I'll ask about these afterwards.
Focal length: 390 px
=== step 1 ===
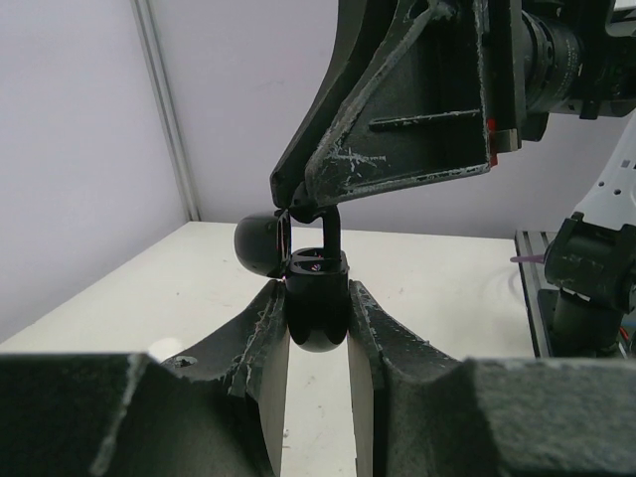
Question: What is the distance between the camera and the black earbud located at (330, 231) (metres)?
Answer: 0.135 metres

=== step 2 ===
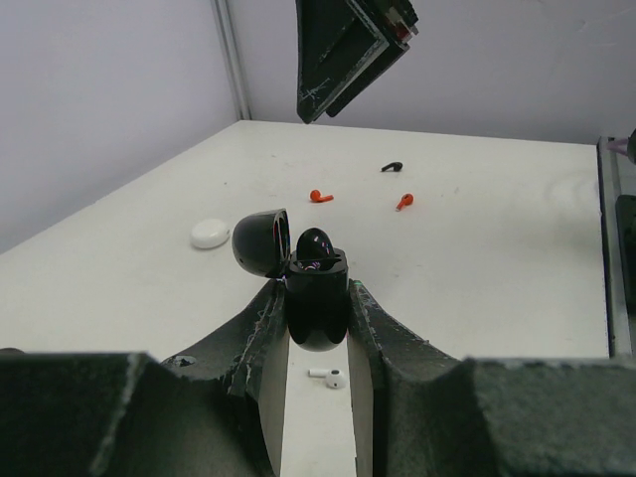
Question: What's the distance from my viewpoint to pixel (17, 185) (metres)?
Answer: 0.548 metres

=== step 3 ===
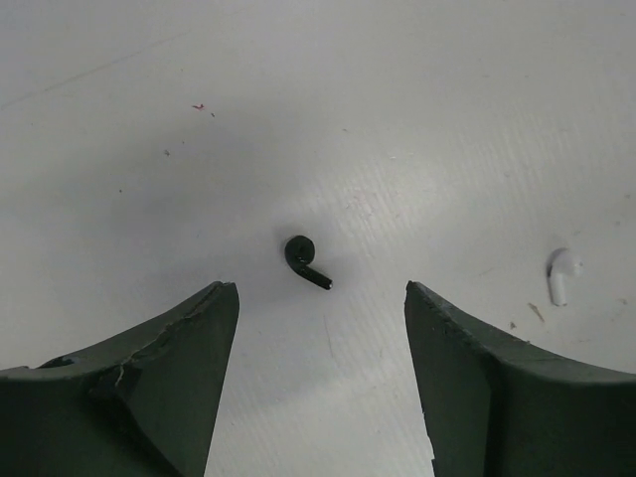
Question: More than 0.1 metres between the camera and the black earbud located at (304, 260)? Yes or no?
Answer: Yes

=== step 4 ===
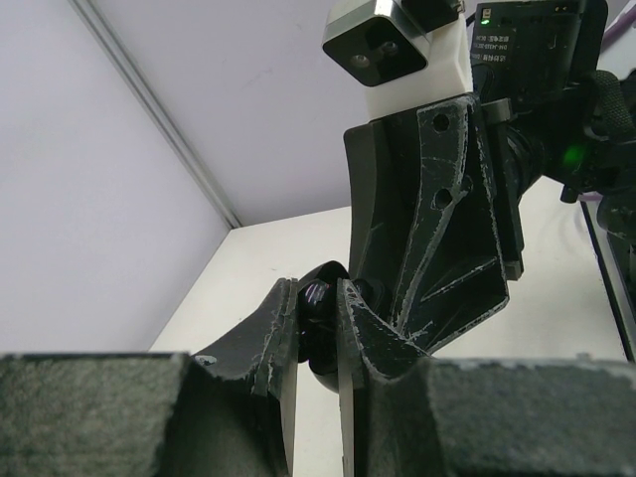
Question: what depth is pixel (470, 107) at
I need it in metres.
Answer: 0.164 metres

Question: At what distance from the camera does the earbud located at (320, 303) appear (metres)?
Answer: 0.142 metres

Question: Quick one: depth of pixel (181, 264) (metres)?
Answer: 0.820 metres

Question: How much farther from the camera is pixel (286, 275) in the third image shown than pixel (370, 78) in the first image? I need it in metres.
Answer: 0.067 metres

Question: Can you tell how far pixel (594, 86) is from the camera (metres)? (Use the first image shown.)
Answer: 0.233 metres

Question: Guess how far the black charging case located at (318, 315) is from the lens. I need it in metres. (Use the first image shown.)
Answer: 0.123 metres

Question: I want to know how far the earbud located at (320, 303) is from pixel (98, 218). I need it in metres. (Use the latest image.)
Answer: 0.664 metres

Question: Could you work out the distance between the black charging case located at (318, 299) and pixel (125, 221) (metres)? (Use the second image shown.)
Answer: 0.530 metres

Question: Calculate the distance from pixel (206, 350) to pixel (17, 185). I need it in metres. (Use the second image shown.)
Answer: 0.627 metres

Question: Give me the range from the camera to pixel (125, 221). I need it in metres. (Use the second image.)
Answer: 0.567 metres

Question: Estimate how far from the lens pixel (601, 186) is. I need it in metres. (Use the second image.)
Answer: 0.507 metres

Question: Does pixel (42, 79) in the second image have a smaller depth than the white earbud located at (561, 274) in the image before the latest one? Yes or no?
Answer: No

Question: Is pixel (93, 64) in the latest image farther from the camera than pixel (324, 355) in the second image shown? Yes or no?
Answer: Yes

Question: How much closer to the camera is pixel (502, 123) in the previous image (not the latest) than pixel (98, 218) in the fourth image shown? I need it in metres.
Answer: 0.468 metres

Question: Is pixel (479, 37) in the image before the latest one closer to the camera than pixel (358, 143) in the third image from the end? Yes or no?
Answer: Yes

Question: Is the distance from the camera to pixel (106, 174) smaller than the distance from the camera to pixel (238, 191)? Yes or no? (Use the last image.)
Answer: Yes

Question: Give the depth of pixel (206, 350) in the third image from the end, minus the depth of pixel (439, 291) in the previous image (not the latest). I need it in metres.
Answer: -0.135 metres

